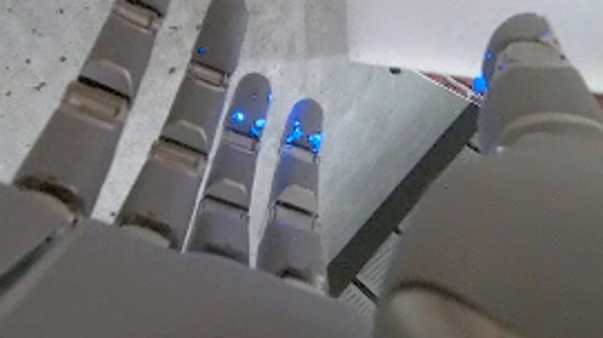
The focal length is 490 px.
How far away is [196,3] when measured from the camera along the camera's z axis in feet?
1.740

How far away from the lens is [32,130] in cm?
45.8

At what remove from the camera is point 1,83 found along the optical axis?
408 mm

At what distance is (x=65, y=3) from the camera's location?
413mm

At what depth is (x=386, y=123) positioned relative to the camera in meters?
1.199

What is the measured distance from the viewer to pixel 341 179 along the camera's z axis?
118.6 centimetres

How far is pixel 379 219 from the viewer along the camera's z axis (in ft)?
4.970

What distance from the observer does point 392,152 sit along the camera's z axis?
136.2 centimetres

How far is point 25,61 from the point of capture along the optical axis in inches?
16.32
